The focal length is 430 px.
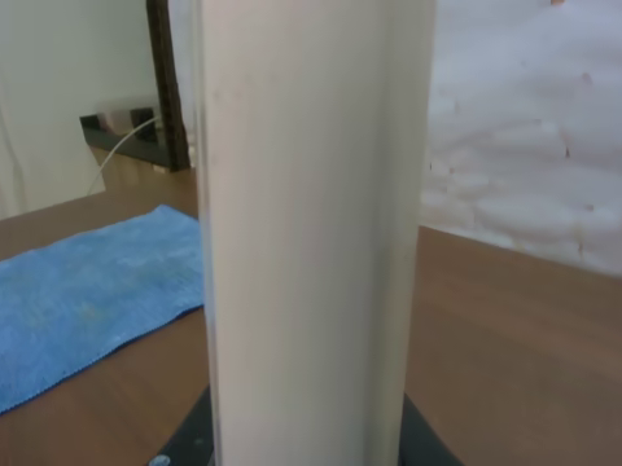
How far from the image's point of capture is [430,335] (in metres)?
0.352

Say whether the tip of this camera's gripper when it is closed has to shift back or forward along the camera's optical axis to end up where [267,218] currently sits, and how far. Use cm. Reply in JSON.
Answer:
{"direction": "back", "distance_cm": 4.6}

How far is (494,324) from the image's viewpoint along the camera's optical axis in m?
0.361

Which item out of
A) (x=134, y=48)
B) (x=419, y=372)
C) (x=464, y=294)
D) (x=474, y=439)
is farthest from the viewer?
(x=134, y=48)

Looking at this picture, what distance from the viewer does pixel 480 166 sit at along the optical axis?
1.576ft

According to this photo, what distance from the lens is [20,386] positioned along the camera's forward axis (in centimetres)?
32.6

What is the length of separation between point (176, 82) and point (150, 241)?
0.494 metres

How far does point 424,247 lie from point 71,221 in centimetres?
53.3

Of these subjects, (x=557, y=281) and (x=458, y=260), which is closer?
(x=557, y=281)

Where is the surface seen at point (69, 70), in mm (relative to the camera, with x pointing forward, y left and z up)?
(1431, 831, 559)

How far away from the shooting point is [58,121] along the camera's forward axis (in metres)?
1.450

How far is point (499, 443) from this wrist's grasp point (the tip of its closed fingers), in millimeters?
219

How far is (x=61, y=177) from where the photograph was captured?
4.928ft

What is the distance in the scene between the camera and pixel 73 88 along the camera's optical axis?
1451 mm

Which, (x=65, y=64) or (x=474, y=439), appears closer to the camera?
(x=474, y=439)

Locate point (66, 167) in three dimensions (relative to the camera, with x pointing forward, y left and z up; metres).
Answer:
(1.503, 0.882, 0.236)

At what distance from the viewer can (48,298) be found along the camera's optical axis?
1.456ft

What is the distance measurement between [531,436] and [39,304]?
0.457 meters

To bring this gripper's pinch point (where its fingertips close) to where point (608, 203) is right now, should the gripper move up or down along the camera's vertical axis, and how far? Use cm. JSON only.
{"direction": "up", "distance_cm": 5.8}

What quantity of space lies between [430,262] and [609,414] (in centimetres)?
21.9

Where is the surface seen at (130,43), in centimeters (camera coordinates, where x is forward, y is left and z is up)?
(153.7, 66.4, 69.7)

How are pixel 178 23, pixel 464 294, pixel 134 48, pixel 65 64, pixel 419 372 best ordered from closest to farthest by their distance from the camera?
pixel 419 372, pixel 464 294, pixel 178 23, pixel 65 64, pixel 134 48

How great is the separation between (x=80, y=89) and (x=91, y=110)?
7.6cm

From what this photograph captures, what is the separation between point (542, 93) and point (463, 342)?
0.839 feet

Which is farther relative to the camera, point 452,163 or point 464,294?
point 452,163

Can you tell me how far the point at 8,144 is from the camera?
1.367m

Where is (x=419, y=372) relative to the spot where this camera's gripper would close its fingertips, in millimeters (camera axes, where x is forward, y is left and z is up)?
(217, -83, -73)
